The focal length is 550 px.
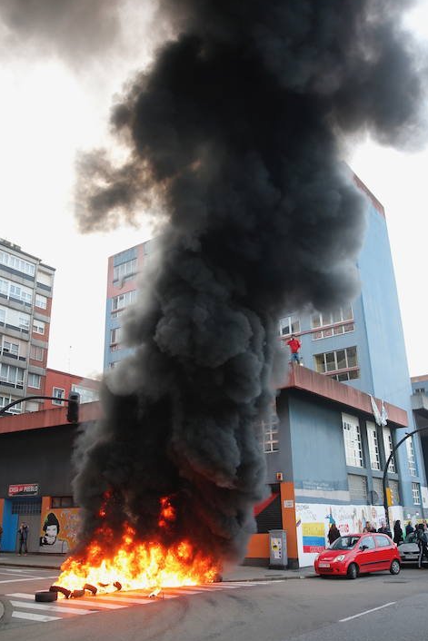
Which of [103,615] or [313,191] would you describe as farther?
[313,191]

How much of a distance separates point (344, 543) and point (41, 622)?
11.9 m

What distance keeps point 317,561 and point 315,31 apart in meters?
15.6

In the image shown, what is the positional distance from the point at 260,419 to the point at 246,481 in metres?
1.84

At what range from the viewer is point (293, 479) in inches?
901

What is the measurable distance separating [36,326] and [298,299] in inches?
1421

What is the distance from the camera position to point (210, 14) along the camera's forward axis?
39.2 ft

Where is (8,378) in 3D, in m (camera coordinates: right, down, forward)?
(-16.35, 4.59, 43.00)

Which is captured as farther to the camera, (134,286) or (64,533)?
(134,286)

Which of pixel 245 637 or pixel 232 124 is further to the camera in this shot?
pixel 232 124

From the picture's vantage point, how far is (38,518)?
28899 millimetres

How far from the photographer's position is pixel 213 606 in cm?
1110

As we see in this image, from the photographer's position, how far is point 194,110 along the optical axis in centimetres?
1375

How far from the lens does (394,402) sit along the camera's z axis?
3895cm

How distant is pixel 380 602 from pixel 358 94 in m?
11.3

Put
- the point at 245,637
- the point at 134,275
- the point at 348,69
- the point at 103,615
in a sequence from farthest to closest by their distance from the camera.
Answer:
the point at 134,275 > the point at 348,69 > the point at 103,615 > the point at 245,637

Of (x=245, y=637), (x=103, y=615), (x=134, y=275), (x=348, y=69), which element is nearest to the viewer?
(x=245, y=637)

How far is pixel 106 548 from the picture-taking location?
1450 centimetres

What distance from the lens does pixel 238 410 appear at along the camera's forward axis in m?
14.0

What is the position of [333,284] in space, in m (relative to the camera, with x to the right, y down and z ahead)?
(3.16, -0.94, 14.53)

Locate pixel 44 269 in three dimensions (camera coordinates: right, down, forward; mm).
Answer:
(-15227, -4597, 48600)

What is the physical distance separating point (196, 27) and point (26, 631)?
1238cm

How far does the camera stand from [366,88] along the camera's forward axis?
42.2ft
